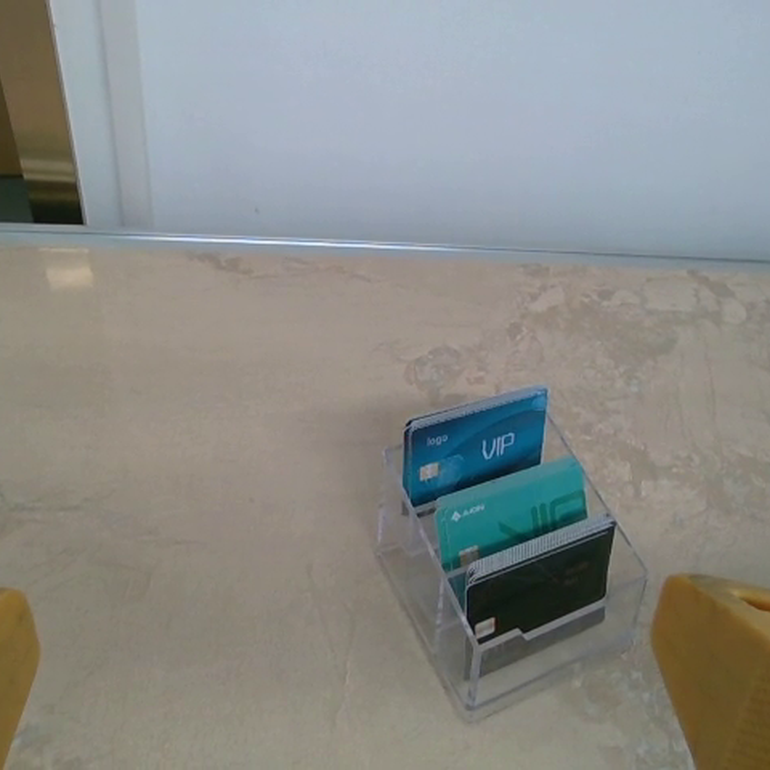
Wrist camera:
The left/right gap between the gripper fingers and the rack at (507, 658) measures 3.2 inches right.
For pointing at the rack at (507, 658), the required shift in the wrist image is down.
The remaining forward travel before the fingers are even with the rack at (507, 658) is 5.4 inches.
